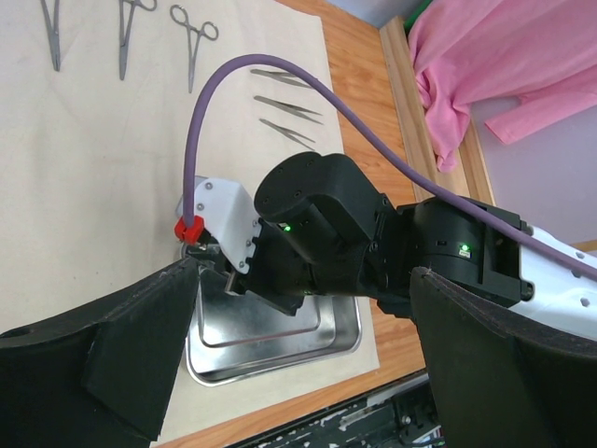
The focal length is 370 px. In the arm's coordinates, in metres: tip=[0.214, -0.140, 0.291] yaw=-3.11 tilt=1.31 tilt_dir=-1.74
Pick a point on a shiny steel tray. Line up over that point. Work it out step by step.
Shiny steel tray: pixel (239, 340)
Where the gripper would land: (134, 325)
Error right in the picture ≈ 0.118 m
Error up in the picture ≈ -0.006 m
Picture right, in the arm's axes = (cos(yaw), sin(yaw)) = (cos(-3.11), sin(-3.11)) = (-1.000, -0.032)
Picture up, in the arm's axes = (-sin(yaw), cos(yaw)) = (0.032, -1.000)
Move = error right · picture right + error up · picture up = 0.118 · (-1.000, -0.032) + (-0.006) · (0.032, -1.000) = (-0.118, 0.002) m
New position = tip + move = (0.214, -0.140) + (-0.118, 0.002) = (0.096, -0.138) m
Length of the move = √((-0.118)² + 0.002²) = 0.118 m
Already lined up (within 0.02 m)? 0.118 ≥ 0.02, so no
